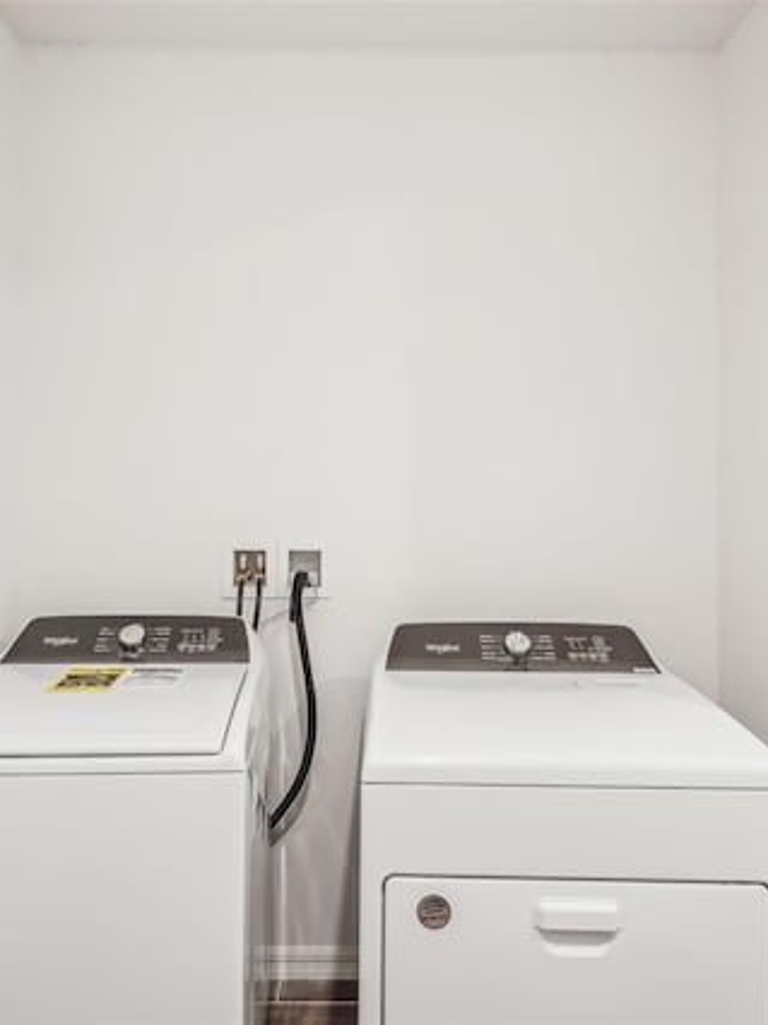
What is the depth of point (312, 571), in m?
2.143
